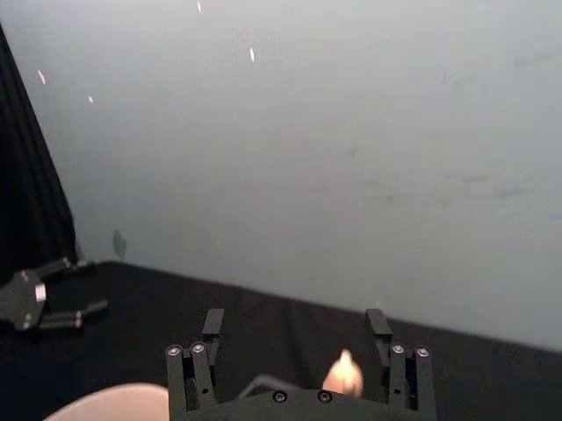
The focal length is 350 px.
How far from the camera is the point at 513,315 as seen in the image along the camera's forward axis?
1.219 ft

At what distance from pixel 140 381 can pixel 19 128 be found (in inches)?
29.93

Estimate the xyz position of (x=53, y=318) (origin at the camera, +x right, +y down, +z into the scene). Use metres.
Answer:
(-0.216, 0.103, 0.327)

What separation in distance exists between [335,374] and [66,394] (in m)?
0.396

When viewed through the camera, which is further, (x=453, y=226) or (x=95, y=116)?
(x=95, y=116)

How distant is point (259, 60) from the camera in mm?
457

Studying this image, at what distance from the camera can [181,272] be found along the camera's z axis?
70.1 centimetres

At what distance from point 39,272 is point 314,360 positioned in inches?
12.60

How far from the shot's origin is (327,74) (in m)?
0.411

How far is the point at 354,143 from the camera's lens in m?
0.418

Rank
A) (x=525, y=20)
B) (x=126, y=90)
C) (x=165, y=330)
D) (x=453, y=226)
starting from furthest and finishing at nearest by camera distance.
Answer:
(x=126, y=90) → (x=165, y=330) → (x=453, y=226) → (x=525, y=20)

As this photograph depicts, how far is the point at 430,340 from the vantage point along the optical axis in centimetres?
38.5

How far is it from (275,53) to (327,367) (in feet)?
1.256

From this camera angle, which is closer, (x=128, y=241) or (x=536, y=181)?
(x=536, y=181)

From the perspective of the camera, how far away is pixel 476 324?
1.305 feet

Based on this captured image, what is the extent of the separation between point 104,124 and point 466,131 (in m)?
0.658

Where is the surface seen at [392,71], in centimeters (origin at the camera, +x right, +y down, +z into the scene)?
(12.2, -15.0, 37.0)

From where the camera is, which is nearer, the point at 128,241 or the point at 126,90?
the point at 126,90

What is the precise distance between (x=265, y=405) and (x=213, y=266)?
1.823 ft

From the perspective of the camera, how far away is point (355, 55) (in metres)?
0.387

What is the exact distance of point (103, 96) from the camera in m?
0.678

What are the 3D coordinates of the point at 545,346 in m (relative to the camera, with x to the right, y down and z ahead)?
(0.282, 0.143, 0.362)

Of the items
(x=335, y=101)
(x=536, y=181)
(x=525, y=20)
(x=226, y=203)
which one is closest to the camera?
(x=525, y=20)
